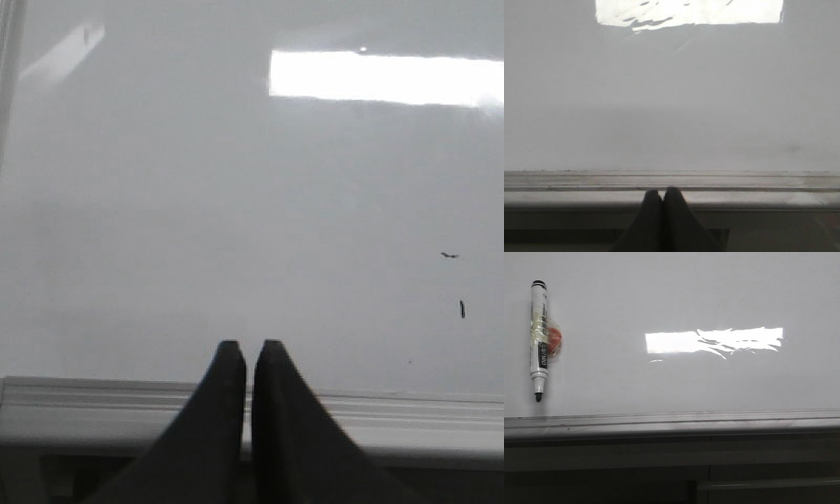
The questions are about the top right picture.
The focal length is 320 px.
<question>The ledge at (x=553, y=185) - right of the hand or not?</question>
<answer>Nope</answer>
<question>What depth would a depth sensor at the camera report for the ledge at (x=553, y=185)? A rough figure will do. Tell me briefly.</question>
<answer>It's about 7 inches away.</answer>
